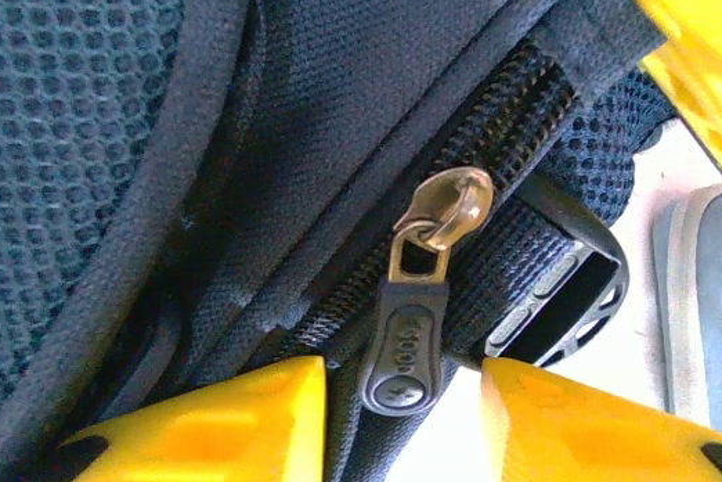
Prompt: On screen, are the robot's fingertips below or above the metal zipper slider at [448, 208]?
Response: below

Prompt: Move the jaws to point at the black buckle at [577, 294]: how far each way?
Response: 2.9cm to the right, 1.6cm up

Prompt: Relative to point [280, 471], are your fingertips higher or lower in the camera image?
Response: higher

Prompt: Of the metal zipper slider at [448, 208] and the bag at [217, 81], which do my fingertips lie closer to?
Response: the metal zipper slider

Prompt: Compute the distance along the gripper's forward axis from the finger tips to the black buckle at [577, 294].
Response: 0.6cm

